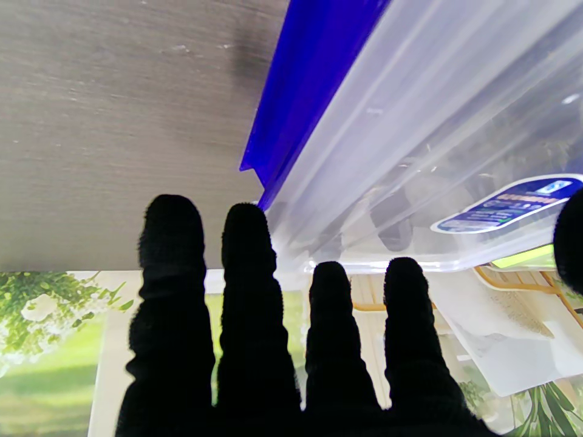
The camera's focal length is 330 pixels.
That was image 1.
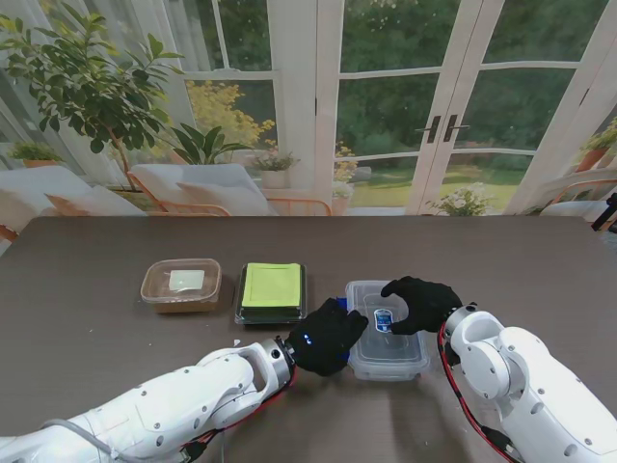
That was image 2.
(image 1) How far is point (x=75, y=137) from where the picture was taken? Roughly 17.7 cm from the viewpoint.
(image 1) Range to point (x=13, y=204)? Its depth is about 24.0 cm.
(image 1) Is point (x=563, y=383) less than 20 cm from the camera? No.
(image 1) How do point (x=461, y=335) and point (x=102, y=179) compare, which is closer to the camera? Point (x=102, y=179), by the look of it.
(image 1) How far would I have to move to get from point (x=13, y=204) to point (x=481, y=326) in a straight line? ~60.5 cm
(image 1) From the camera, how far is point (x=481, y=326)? Around 52.2 cm.
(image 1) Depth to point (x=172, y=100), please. That's 15.7 cm.
